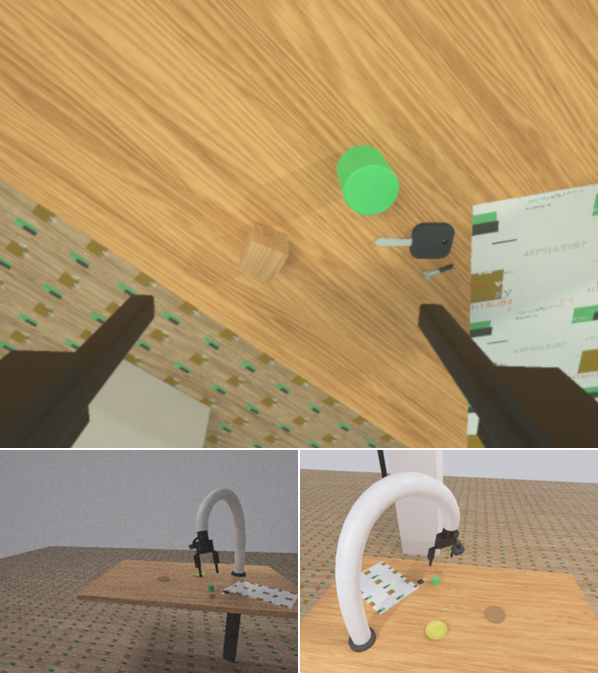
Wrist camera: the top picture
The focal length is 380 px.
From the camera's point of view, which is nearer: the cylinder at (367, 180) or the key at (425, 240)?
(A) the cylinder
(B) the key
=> A
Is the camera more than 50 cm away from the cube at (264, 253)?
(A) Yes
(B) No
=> B
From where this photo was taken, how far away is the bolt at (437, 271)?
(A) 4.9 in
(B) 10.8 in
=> B
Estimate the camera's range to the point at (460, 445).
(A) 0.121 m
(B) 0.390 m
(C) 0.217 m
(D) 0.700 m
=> B
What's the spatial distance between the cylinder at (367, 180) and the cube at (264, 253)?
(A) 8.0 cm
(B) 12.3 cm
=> A
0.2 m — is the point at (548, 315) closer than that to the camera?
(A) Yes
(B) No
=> B
